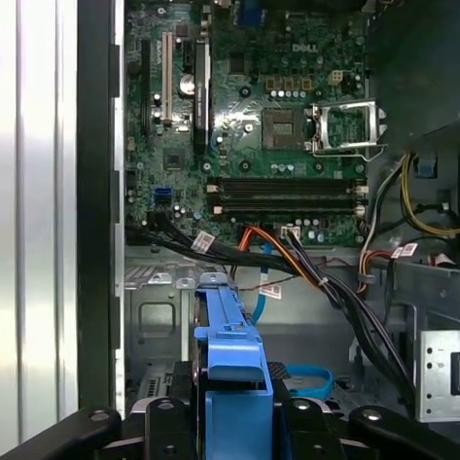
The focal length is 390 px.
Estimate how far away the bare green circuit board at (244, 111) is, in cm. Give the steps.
Physical size ~ 20.7 cm
Endpoints: (240, 232), (248, 27)
Size in the image = sqrt((248 - 240)**2 + (232 - 27)**2) = 205 px
Distance = focal length * physical size / size in the image = 390 * 20.7 / 205 = 39.4 cm
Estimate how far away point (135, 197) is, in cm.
38.0
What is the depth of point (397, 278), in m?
0.337
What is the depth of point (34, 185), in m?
0.398
